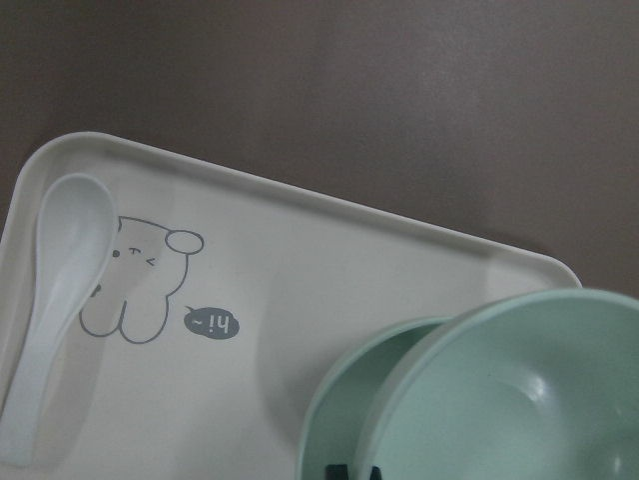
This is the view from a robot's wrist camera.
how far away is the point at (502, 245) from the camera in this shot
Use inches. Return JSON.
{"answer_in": 10.2}

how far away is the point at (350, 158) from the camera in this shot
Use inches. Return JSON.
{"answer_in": 9.9}

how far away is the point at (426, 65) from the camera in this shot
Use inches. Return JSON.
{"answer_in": 10.1}

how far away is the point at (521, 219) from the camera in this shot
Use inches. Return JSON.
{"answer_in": 10.6}

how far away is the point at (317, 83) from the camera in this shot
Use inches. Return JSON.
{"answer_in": 9.8}

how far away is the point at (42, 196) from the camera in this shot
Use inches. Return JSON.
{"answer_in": 8.9}

